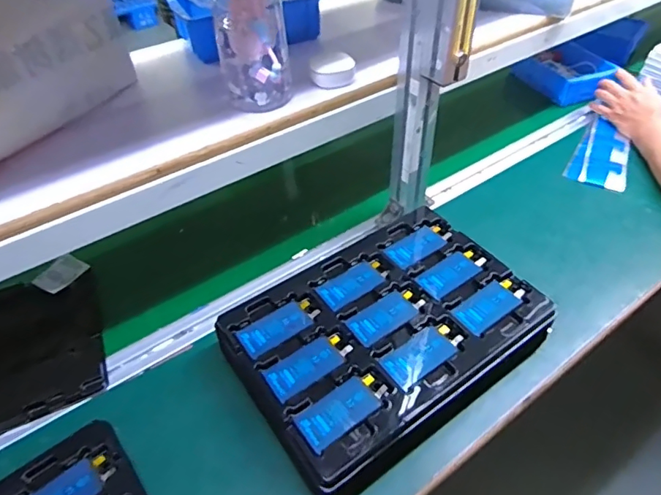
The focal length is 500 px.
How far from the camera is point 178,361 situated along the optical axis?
0.614m

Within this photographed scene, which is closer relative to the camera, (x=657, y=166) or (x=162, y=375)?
(x=162, y=375)

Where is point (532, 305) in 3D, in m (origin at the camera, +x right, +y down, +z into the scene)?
(0.235, 0.066, 0.579)

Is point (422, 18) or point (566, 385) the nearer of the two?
point (422, 18)

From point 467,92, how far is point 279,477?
0.914m

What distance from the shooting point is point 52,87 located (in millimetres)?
530

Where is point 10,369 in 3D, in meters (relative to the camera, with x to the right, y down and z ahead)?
(-0.381, 0.144, 0.616)

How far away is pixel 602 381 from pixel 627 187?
58.9 centimetres

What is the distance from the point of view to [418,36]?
1.862 ft

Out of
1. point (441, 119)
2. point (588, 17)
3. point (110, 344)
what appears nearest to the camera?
point (110, 344)

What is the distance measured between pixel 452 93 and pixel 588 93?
289 millimetres

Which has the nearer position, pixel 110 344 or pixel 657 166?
pixel 110 344

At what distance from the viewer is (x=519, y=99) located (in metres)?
1.106

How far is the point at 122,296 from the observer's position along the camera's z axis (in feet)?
2.994

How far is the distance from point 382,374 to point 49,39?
49.7 cm

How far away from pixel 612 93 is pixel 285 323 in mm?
761

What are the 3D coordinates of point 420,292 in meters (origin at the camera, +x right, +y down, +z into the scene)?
(0.110, 0.053, 0.608)

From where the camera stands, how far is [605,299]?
664 millimetres

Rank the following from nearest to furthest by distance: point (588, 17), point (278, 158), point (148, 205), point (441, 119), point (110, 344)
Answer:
point (148, 205)
point (278, 158)
point (110, 344)
point (588, 17)
point (441, 119)

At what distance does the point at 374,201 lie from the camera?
31.93 inches

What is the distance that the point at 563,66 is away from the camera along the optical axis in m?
1.042

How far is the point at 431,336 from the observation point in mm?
566

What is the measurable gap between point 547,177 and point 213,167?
574 millimetres
